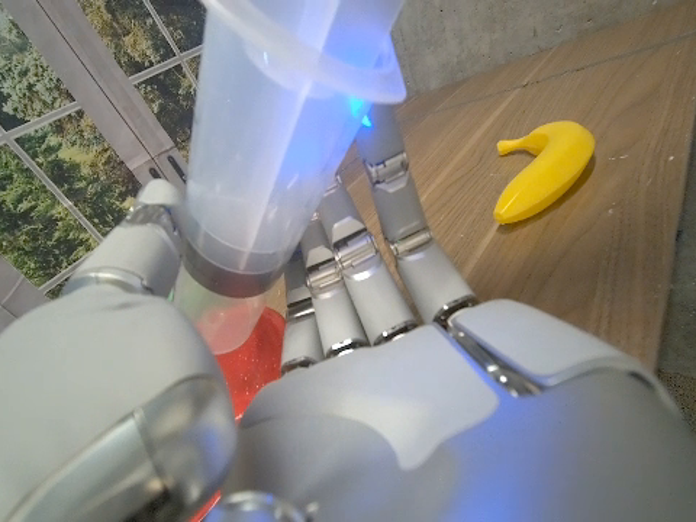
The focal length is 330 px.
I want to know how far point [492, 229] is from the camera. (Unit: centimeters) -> 28.8 centimeters
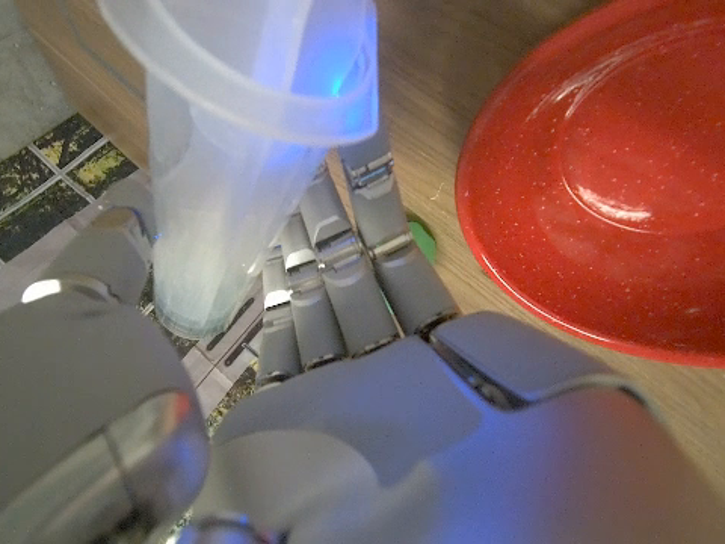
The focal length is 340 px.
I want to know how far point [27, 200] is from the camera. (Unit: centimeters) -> 62.6 centimeters
